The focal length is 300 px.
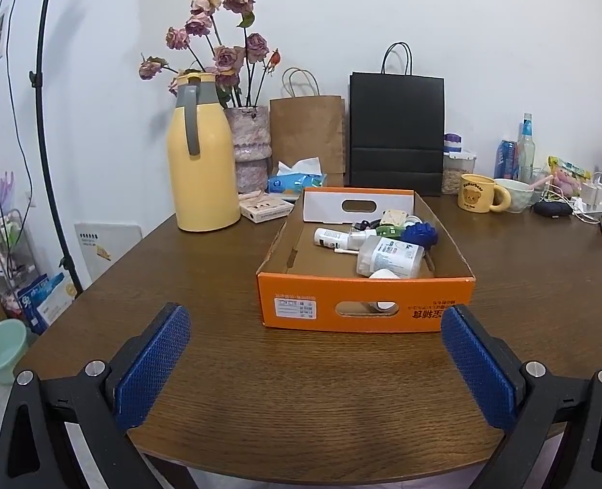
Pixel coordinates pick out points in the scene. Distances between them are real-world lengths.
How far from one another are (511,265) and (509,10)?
33.63 inches

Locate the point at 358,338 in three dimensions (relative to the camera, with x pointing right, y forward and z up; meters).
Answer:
(0.060, 0.304, -0.101)

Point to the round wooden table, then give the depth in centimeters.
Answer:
(365, 394), 23.7 centimeters

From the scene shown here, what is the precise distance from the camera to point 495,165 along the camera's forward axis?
79.4 cm

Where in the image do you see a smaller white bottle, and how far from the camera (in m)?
(334, 239), 0.472 m

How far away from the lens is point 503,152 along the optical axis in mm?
737

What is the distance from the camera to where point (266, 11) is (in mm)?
667

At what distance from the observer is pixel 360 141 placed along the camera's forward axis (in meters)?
0.71

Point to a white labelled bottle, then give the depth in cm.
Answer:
[389, 256], 37.3 cm

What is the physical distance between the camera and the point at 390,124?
0.69 metres

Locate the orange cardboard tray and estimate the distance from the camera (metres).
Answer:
(365, 302), 0.303 metres

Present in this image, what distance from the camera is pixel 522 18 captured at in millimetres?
552

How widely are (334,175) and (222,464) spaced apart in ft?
2.35

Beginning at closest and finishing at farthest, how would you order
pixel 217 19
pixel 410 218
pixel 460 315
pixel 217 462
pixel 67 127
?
pixel 460 315 < pixel 217 462 < pixel 410 218 < pixel 217 19 < pixel 67 127

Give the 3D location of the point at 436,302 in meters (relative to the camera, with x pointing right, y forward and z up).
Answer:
(0.135, 0.277, -0.061)

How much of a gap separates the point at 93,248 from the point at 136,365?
4.397 feet

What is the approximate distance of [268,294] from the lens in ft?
0.98

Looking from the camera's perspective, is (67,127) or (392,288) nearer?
(392,288)

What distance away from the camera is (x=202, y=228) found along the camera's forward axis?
1.846 ft

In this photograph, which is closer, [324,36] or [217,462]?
[217,462]

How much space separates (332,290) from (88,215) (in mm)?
1192
